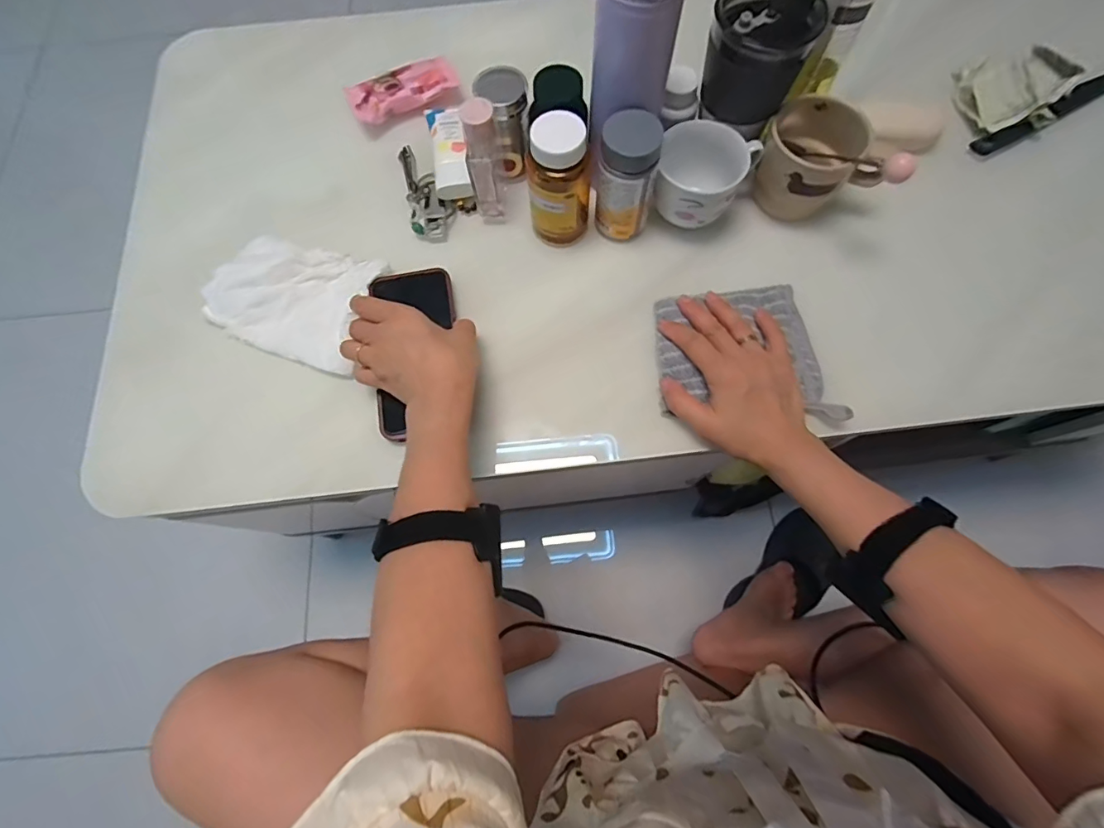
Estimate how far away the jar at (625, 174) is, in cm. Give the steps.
Endpoints: (636, 108), (615, 241)
Real span ≈ 12.3 cm
Span in the image = √((636 − 615)² + (241 − 108)²) = 135 px
Focal length ≈ 480 px
Depth = focal length × real span ÷ span in the image = 480 × 12.3 ÷ 135 = 43.7 cm
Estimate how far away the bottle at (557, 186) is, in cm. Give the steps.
Endpoints: (557, 109), (557, 245)
Real span ≈ 12.3 cm
Span in the image = 245 − 109 = 136 px
Depth = focal length × real span ÷ span in the image = 480 × 12.3 ÷ 136 = 43.4 cm
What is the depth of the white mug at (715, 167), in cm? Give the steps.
Endpoints: (724, 123), (672, 224)
Real span ≈ 10.9 cm
Span in the image = √((724 − 672)² + (224 − 123)²) = 114 px
Depth = focal length × real span ÷ span in the image = 480 × 10.9 ÷ 114 = 45.9 cm
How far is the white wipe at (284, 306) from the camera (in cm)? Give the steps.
Endpoints: (203, 286), (348, 335)
Real span ≈ 14.6 cm
Span in the image = √((348 − 203)² + (335 − 286)²) = 153 px
Depth = focal length × real span ÷ span in the image = 480 × 14.6 ÷ 153 = 45.8 cm
